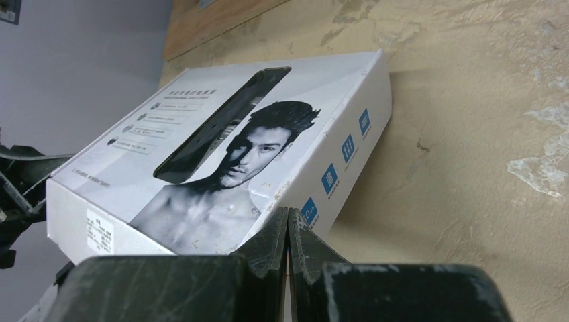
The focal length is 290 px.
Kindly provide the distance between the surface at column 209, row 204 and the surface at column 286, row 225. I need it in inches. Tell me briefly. Best guess: 2.8 in.
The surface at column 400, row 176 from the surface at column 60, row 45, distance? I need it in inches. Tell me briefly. ~28.7 in
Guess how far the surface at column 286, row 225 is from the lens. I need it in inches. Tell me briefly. Around 4.5 in.
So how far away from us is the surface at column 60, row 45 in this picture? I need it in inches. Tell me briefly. 23.9 in, roughly.
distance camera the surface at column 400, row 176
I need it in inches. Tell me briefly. I'd say 9.9 in.
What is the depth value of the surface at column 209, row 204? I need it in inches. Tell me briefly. Approximately 6.6 in.
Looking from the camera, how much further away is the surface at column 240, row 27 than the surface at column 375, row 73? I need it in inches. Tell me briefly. The surface at column 240, row 27 is farther by 10.4 in.
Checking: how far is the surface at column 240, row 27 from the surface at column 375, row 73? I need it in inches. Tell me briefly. The distance is about 13.5 in.
